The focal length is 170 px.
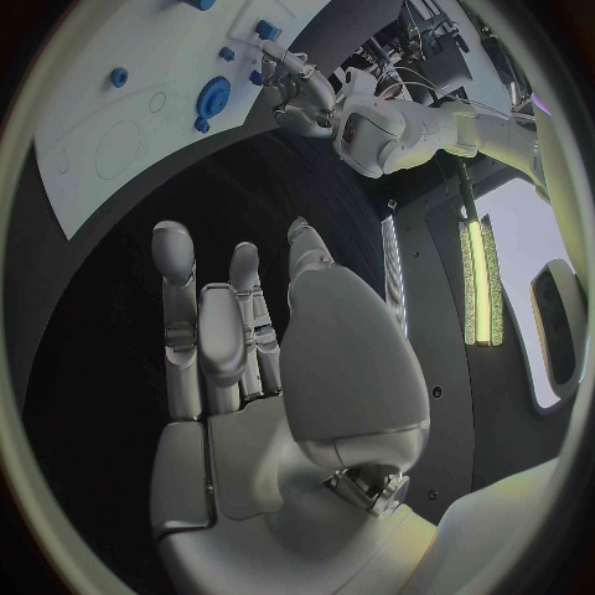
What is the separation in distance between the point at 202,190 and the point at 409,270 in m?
2.02

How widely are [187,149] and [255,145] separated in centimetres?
31.0

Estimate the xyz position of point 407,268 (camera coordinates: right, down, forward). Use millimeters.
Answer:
(1340, -272, 1671)

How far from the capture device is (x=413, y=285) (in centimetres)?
149.4

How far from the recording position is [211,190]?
350mm

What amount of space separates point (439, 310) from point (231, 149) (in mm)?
1723

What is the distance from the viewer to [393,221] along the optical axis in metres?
2.29

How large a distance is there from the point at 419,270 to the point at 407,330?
617 millimetres

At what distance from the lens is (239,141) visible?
16.18 inches

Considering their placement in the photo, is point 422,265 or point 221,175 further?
point 422,265

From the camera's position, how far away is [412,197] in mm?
2126

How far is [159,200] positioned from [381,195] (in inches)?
115.98

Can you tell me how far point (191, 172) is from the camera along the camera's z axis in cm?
28.8

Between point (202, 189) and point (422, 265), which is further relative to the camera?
point (422, 265)

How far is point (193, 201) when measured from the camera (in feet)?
1.02

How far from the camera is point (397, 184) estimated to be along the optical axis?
2.17 meters

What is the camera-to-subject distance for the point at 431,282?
132.7 cm

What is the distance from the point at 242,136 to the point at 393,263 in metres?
2.03

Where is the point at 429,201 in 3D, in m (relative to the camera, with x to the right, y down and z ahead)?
(2.039, -1.146, 1.830)

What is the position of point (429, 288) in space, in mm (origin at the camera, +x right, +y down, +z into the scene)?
(1355, -72, 1323)
